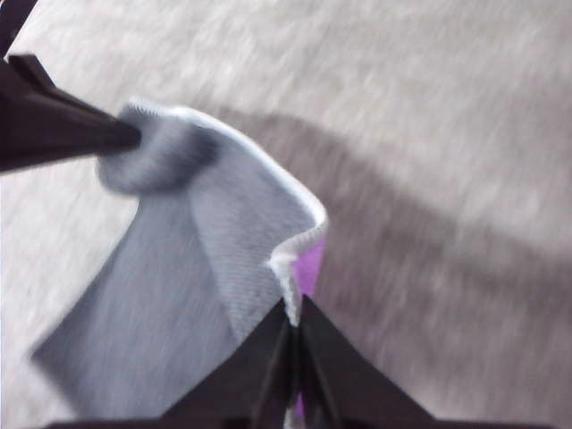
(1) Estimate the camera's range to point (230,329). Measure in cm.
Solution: 21.8 cm
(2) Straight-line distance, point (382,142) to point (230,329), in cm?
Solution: 12.7 cm
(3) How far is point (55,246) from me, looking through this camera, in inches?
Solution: 14.0 in
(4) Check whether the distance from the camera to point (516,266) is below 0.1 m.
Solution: no
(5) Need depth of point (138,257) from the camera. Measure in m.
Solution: 0.281 m
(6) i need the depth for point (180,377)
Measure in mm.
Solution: 225 mm
